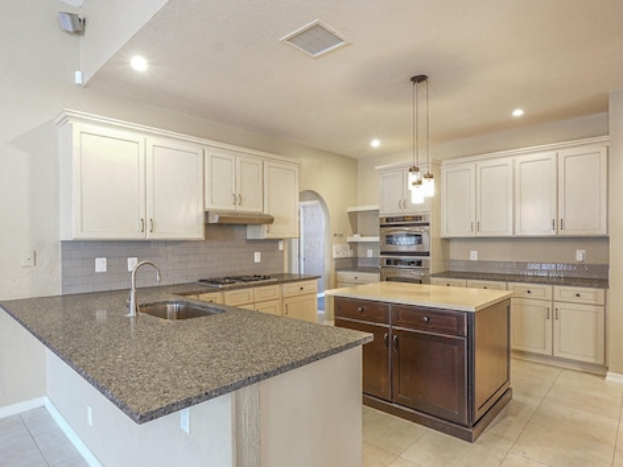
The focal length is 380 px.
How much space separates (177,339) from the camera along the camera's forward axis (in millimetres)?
1706

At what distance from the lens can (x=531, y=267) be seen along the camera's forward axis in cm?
470

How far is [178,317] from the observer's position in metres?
2.84

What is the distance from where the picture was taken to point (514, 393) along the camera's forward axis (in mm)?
3304

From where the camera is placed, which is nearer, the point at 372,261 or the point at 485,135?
the point at 485,135

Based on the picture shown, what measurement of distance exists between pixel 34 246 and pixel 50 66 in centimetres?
149

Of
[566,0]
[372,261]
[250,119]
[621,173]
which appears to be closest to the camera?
[566,0]

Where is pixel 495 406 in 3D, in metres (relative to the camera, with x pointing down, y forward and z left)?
(1.31, 2.83, -1.39)

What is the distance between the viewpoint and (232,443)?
4.14ft

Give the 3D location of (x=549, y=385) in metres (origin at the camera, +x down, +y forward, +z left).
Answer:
(1.42, 3.48, -2.21)

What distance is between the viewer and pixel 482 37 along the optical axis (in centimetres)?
262

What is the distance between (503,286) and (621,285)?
41.5 inches

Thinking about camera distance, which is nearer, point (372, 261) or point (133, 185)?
point (133, 185)

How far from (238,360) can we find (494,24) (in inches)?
99.1

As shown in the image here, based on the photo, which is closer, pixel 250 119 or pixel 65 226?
pixel 65 226

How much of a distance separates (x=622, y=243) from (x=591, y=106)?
1.49 m

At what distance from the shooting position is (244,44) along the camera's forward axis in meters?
2.71

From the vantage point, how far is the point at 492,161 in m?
4.70

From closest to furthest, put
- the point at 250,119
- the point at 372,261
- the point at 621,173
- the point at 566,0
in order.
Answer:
the point at 566,0 < the point at 621,173 < the point at 250,119 < the point at 372,261

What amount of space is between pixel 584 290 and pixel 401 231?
86.7 inches

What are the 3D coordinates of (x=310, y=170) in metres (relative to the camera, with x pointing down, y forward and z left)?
(-0.92, 5.73, 0.01)

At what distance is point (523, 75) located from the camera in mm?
3249

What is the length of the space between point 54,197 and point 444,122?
4.08m
